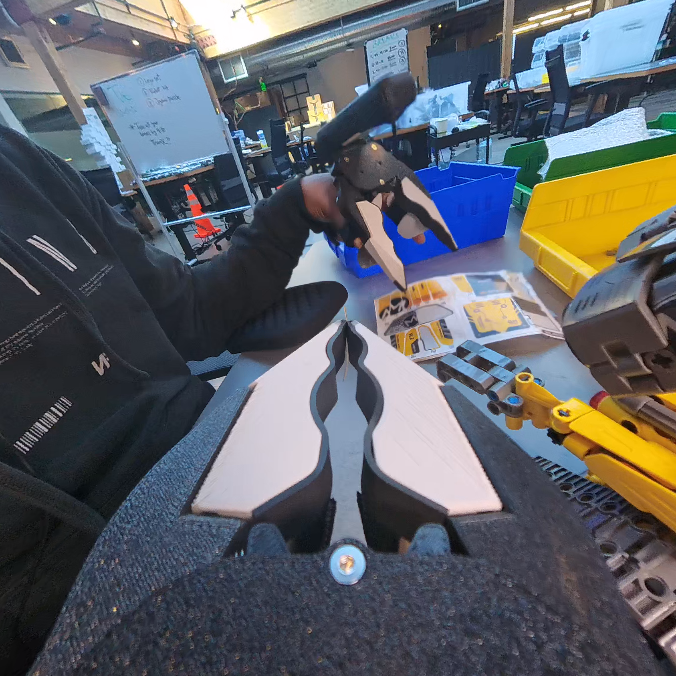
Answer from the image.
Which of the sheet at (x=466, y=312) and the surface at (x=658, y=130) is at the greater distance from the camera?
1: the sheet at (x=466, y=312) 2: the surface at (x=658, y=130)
2

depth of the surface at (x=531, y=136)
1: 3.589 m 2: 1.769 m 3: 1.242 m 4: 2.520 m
1

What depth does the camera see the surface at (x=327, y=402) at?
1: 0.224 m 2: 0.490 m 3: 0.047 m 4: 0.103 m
4

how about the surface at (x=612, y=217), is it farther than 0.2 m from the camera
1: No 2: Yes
2

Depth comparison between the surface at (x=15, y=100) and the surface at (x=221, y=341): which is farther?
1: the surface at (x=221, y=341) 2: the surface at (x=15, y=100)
2

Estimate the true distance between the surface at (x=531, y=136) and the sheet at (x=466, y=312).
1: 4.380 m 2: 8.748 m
1

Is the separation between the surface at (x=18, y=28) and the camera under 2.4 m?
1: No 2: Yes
1

